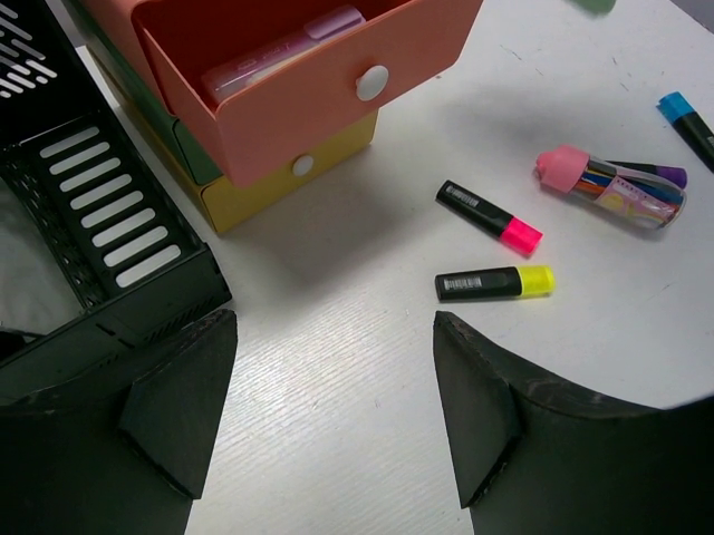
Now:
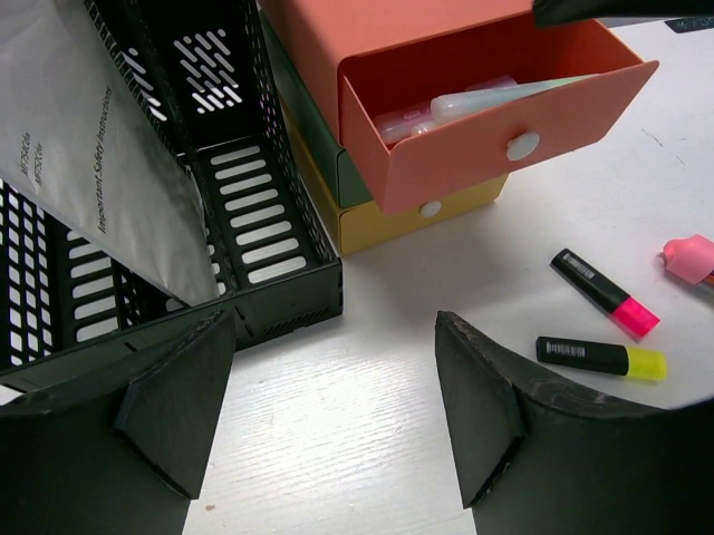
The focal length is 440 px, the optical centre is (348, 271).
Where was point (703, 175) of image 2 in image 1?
[560, 84]
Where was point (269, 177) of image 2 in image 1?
[117, 161]
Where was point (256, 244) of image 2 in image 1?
[117, 242]
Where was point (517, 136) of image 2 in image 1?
[363, 73]
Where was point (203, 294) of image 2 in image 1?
[61, 316]
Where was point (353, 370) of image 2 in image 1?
[255, 355]
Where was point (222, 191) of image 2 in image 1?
[63, 187]
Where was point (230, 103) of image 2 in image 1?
[42, 79]
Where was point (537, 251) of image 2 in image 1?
[420, 188]
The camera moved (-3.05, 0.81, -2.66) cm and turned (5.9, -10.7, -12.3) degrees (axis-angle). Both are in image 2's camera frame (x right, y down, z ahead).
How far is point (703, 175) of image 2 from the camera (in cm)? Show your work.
Match in image 1: (560, 84)
Lens distortion: small
Without the rotation = (560, 84) rotated by (-5.9, 10.7, 12.3) degrees = (697, 178)
Disparity in x = 697 - 703 = -6 px, too small to triangulate
Depth ~ 50.1 cm
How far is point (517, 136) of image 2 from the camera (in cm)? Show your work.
Match in image 1: (363, 73)
Lens distortion: small
Without the rotation = (363, 73) rotated by (-5.9, 10.7, 12.3) degrees = (481, 136)
Disparity in x = 481 - 517 = -36 px
Pixels from centre = 481 - 348 = 133 px
Depth = (focal length * move right - pixels from centre * move ahead) / disparity = (440 * (-3.05) - 133 * (-2.66)) / (-36) = (-1342 - (-353.78)) / (-36) = -988.22 / (-36) = 27.5 cm
